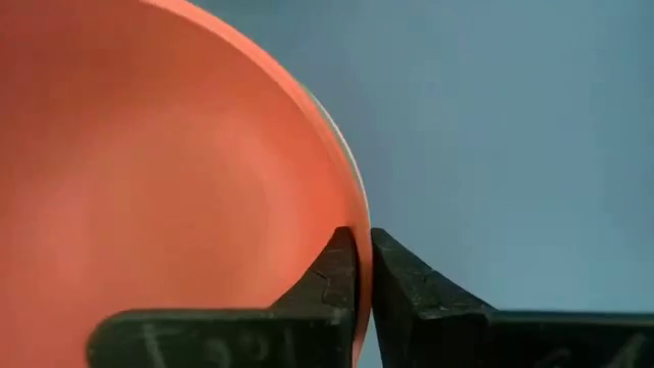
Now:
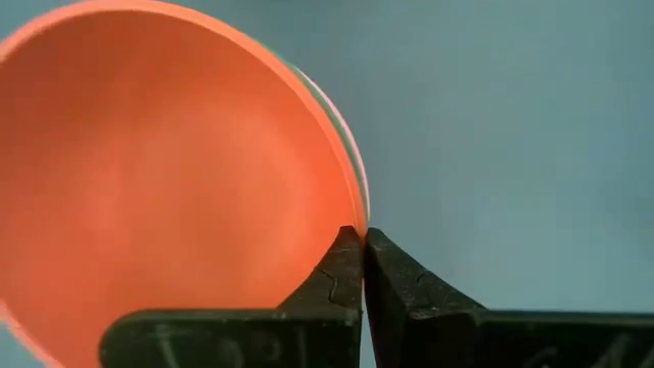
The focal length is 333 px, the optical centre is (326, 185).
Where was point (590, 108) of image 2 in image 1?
[581, 113]
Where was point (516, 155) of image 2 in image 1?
[506, 167]
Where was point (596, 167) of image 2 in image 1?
[592, 176]
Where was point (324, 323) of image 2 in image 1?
on the gripper
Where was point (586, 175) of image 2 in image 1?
[582, 185]
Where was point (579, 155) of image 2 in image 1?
[574, 164]
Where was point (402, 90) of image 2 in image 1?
[377, 99]
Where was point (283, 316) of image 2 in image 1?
on the gripper
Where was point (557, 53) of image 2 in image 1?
[542, 55]
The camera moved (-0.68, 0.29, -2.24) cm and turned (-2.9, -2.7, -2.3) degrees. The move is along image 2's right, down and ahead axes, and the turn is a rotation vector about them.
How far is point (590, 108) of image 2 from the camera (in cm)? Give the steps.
Match in image 1: (581, 113)
Lens distortion: small
Without the rotation = (581, 113) rotated by (2.9, 2.7, 2.3) degrees = (613, 103)
Shift in x = 613 - 590 = 23 px
Pixels from centre = 613 - 326 = 287 px
Depth = (focal length · move right - pixels from centre · move ahead) / shift = (333 · (-0.68) - 287 · (-2.24)) / 23 = (-226.44 - (-642.88)) / 23 = 416.44 / 23 = 18.1 cm
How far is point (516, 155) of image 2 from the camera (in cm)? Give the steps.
Match in image 1: (506, 167)
Lens distortion: small
Without the rotation = (506, 167) rotated by (2.9, 2.7, 2.3) degrees = (528, 157)
Shift in x = 528 - 516 = 12 px
Pixels from centre = 528 - 326 = 202 px
Depth = (focal length · move right - pixels from centre · move ahead) / shift = (333 · (-0.68) - 202 · (-2.24)) / 12 = (-226.44 - (-452.48)) / 12 = 226.04 / 12 = 18.8 cm
